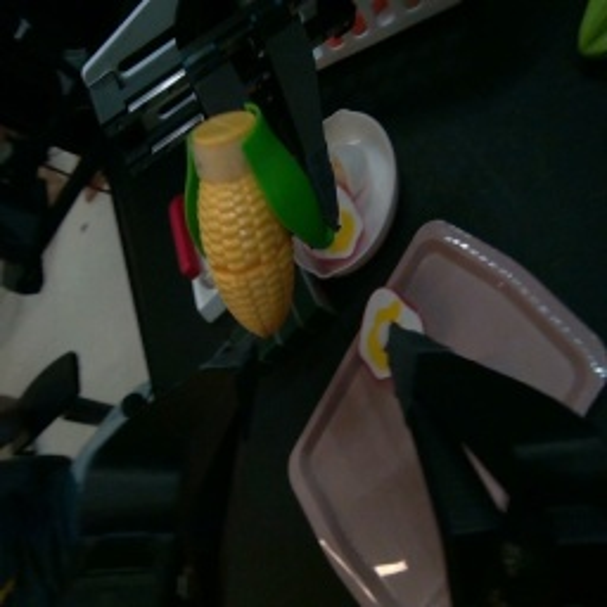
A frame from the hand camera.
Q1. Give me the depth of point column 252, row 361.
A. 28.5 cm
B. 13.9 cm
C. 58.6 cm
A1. B

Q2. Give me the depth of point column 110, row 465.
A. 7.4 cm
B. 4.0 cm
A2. A

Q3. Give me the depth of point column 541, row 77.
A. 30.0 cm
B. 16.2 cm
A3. A

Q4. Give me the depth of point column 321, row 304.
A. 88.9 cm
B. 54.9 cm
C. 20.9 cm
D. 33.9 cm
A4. D

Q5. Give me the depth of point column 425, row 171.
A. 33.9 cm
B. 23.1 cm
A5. A

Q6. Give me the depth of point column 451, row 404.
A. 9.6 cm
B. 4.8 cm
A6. A

